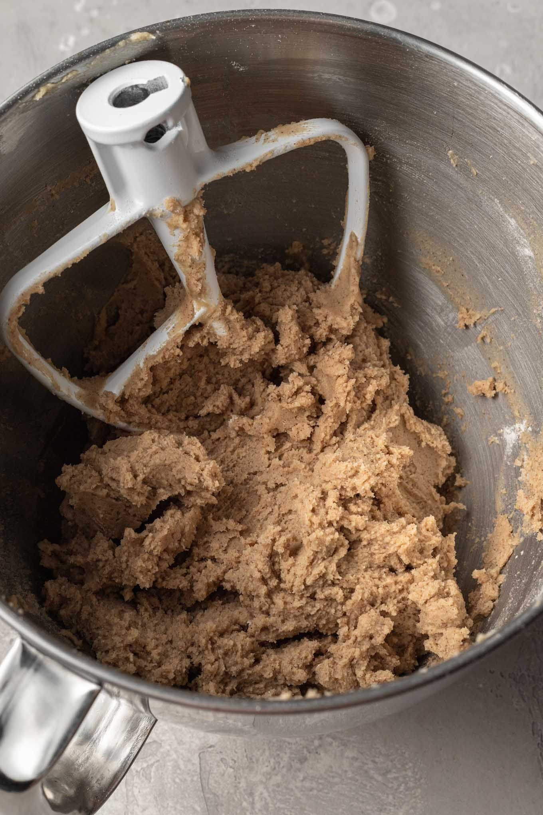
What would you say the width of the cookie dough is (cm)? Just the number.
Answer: 16.5
